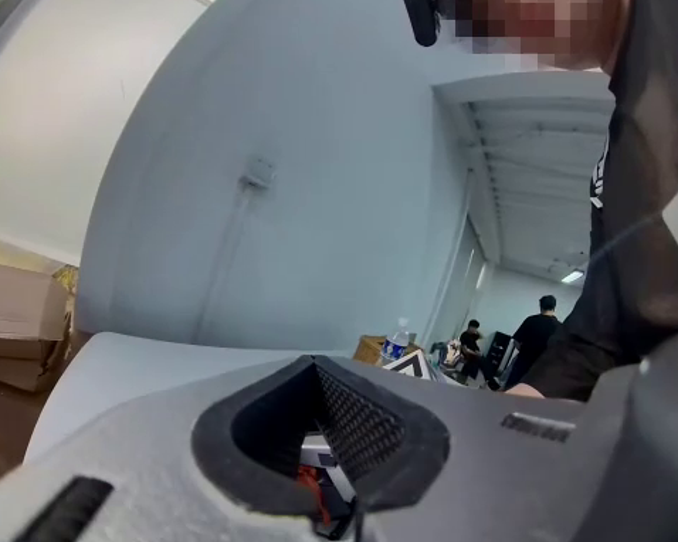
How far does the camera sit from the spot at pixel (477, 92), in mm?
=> around 946 mm
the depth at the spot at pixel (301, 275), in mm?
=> around 748 mm
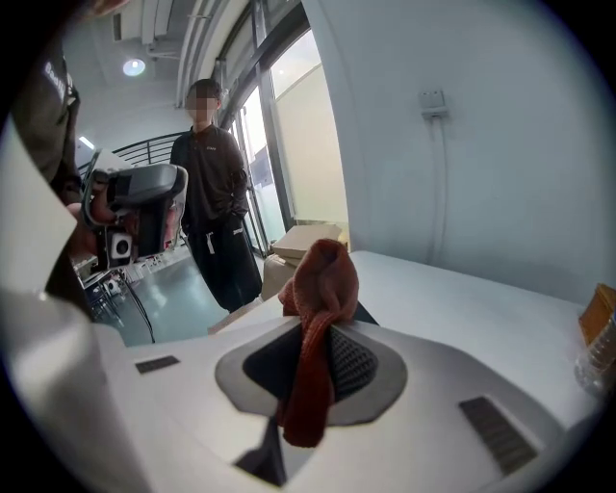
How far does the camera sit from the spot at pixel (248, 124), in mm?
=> around 1441 mm
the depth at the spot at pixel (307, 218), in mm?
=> around 1353 mm
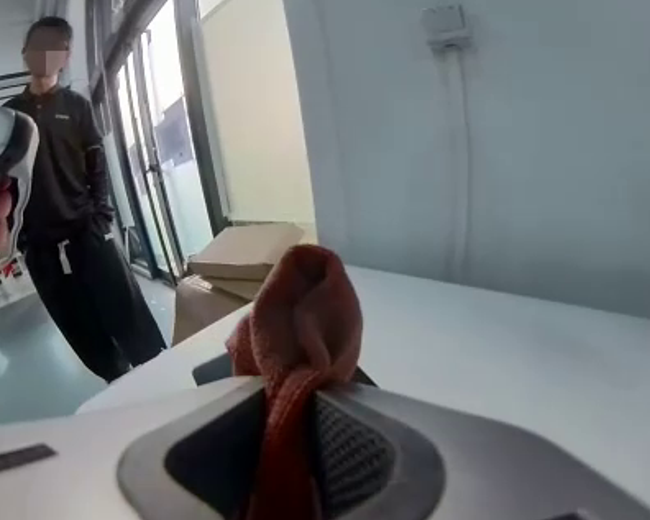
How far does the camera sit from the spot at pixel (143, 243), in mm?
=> around 2158 mm
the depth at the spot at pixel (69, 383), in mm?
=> around 1101 mm
